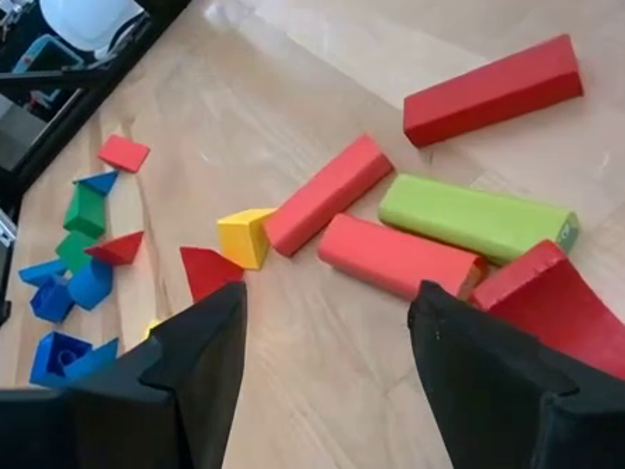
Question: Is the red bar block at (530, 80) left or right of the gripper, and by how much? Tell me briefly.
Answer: Something like 3.6 inches to the right.

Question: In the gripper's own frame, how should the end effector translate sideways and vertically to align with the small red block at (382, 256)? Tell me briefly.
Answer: Shift 1.1 inches to the right and 1.1 inches down.

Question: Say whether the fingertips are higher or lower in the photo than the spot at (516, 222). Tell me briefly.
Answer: In the photo, the fingertips appear lower than the spot at (516, 222).

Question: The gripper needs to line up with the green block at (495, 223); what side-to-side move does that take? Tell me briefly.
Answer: My estimate is 2.7 inches to the right.

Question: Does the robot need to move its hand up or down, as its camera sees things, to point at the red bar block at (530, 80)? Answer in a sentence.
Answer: Head up to aim at the red bar block at (530, 80).

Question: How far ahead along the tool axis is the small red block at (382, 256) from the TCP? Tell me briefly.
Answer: I'd say 3.3 inches.

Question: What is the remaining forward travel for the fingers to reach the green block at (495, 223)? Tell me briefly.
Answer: It's 2.6 inches.

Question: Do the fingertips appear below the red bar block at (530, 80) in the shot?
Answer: Yes.

